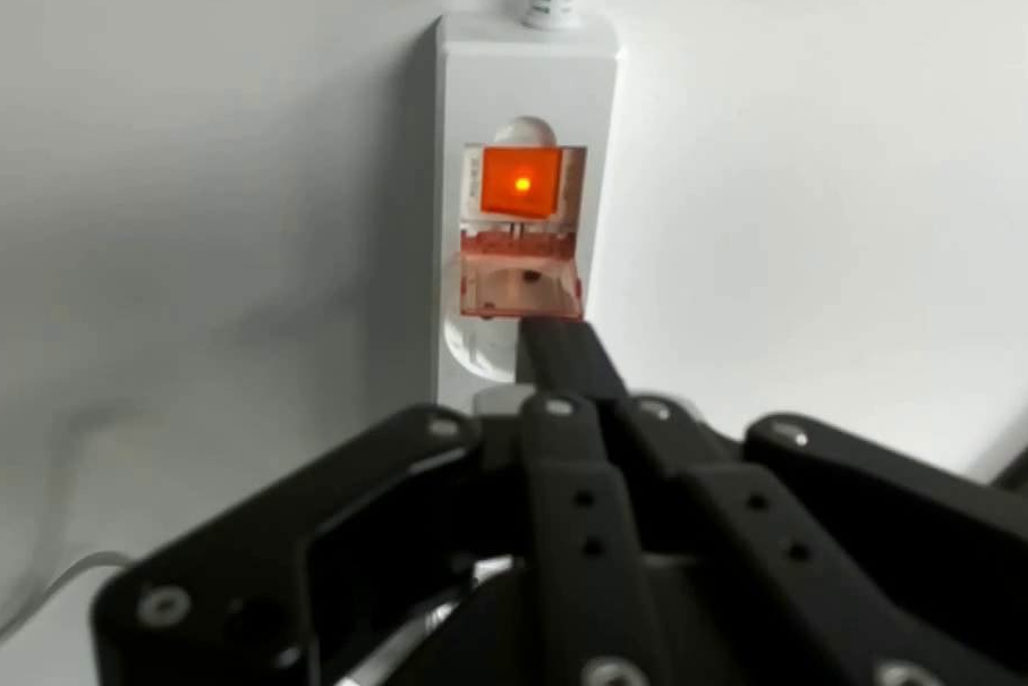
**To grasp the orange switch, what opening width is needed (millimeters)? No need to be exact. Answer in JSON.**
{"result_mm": 21}

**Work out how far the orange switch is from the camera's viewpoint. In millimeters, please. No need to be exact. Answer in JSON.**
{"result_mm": 227}

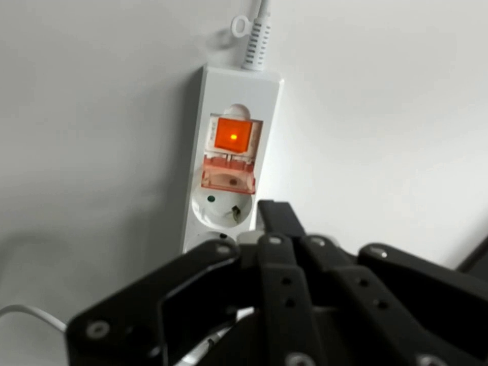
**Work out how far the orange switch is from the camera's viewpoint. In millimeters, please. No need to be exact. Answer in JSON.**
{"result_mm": 231}

